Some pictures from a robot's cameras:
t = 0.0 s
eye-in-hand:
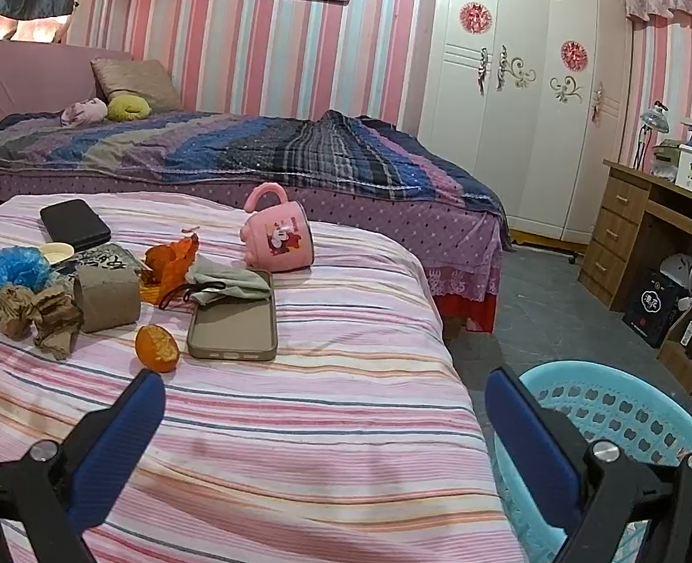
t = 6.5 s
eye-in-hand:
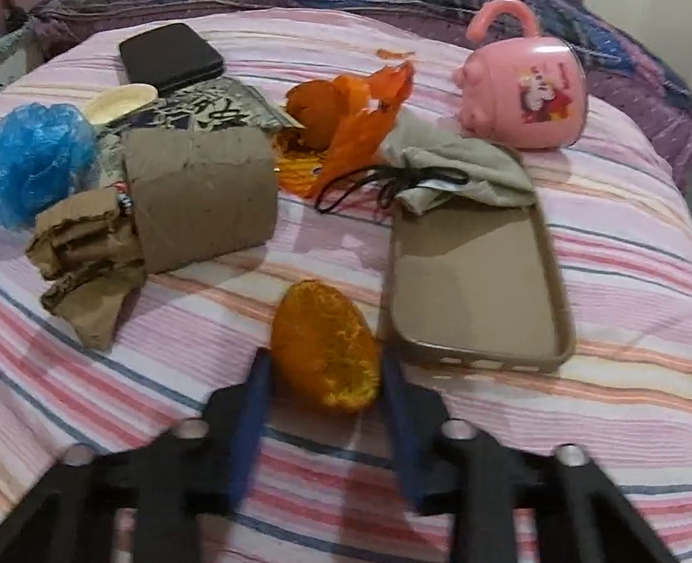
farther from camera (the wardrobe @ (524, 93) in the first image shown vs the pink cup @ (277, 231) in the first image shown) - The wardrobe
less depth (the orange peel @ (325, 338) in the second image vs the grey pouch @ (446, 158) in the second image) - The orange peel
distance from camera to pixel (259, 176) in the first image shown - 973 mm
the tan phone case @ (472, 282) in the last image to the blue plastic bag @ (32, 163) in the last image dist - 209 mm
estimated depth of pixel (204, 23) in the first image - 2370 mm
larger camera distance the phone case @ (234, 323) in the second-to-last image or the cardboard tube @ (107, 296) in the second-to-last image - The phone case
